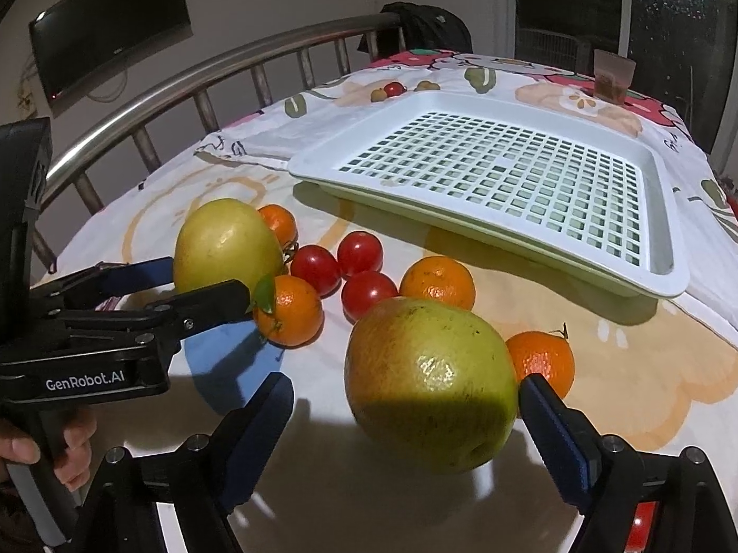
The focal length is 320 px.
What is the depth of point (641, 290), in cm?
13.9
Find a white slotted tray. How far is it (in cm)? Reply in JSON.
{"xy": [568, 192], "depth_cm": 23.5}
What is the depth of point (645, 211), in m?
0.22
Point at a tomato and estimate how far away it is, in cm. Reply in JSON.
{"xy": [369, 287], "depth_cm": 17.0}
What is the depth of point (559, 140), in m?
0.31
